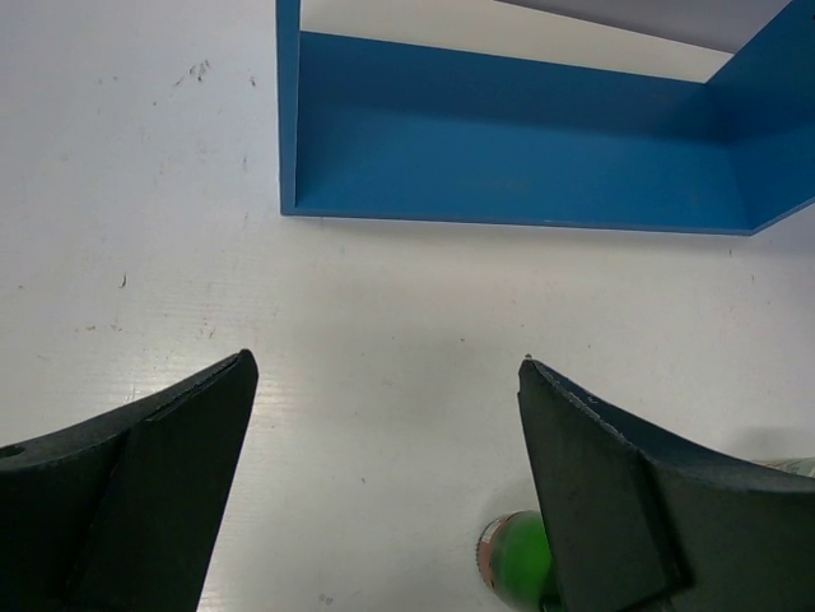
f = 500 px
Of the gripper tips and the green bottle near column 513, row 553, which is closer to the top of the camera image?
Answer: The gripper tips
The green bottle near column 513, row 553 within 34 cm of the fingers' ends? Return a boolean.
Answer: True
